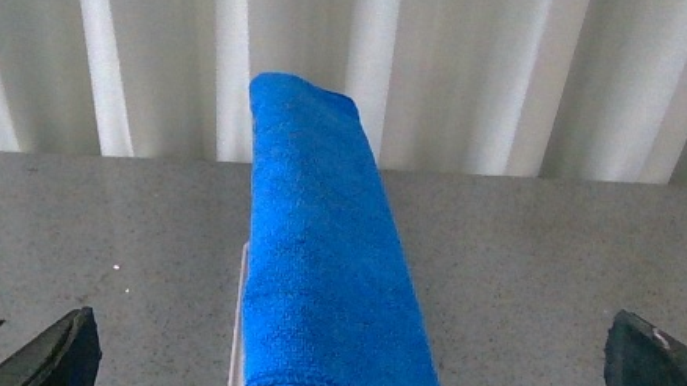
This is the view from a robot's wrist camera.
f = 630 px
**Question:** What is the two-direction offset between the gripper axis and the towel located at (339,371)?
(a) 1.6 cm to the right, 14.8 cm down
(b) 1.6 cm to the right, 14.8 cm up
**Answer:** (a)

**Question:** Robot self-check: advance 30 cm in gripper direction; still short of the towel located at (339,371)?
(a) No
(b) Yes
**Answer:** (a)

